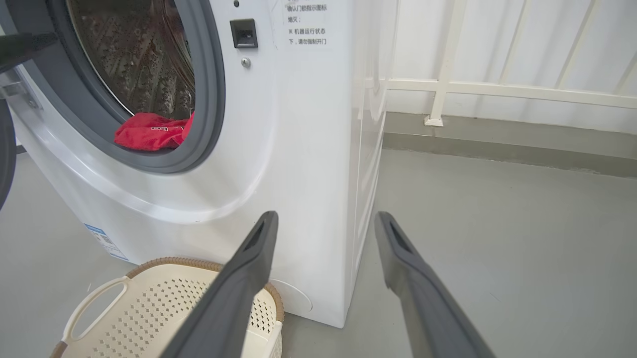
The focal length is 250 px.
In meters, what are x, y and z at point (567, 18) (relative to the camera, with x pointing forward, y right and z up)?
(0.686, 0.761, 0.482)

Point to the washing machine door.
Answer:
(4, 149)

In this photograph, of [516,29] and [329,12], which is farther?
[516,29]

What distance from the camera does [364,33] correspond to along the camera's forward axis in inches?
6.89

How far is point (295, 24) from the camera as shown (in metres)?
0.164

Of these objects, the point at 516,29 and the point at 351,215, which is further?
the point at 516,29

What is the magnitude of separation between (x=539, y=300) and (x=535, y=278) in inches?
1.94

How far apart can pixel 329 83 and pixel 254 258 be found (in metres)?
0.145

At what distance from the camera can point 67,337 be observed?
11.67 inches

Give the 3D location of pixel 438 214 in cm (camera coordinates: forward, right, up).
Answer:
(63.6, 31.7, -9.8)

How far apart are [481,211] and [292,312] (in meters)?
0.545

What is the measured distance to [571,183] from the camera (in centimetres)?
69.8

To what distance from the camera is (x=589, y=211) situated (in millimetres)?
609

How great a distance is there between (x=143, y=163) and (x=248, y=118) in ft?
0.687

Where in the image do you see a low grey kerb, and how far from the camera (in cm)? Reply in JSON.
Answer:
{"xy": [498, 139], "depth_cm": 81.6}

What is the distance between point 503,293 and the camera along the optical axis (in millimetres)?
454

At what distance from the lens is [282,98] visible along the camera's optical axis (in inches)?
7.85

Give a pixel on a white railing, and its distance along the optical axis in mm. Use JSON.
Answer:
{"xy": [498, 90], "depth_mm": 787}

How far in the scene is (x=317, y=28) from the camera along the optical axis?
0.161 metres
